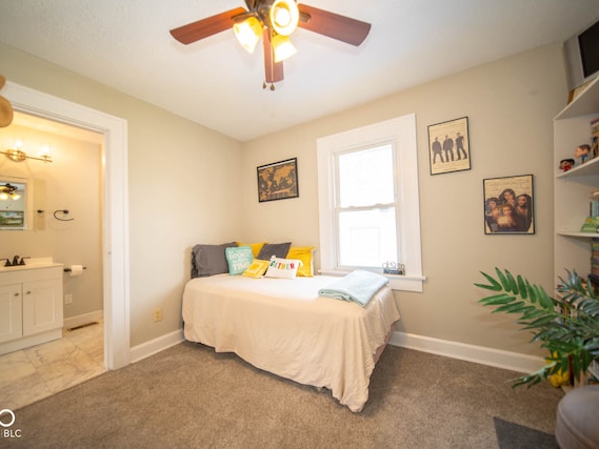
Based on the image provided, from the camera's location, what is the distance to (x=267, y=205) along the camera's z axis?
3223 millimetres

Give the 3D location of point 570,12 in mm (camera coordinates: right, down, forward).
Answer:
(1728, -1363, 1546)

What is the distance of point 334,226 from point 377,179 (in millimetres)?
708

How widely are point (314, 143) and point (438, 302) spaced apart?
7.04 ft

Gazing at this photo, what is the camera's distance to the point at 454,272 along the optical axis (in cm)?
213

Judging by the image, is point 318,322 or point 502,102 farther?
point 502,102

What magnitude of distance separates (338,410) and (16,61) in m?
3.30

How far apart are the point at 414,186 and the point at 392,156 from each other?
1.32 ft

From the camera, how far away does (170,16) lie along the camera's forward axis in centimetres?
143

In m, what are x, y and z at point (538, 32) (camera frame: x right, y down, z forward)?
(1.68, -1.36, 1.70)

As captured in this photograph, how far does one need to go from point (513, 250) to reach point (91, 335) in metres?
4.39

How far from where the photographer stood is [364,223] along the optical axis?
262 cm

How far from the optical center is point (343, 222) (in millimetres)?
2749

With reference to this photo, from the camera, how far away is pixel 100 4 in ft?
4.37

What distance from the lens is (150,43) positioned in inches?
64.0

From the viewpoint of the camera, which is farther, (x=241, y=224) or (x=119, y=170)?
(x=241, y=224)

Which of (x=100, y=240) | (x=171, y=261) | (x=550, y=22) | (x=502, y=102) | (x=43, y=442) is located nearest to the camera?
(x=43, y=442)

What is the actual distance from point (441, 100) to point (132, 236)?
3160mm

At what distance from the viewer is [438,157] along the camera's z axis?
2187mm

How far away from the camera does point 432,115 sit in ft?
7.27

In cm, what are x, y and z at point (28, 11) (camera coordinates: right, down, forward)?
(-163, -129, 134)

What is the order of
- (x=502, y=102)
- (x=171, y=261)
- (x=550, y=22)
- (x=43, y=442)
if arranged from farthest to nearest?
(x=171, y=261)
(x=502, y=102)
(x=550, y=22)
(x=43, y=442)
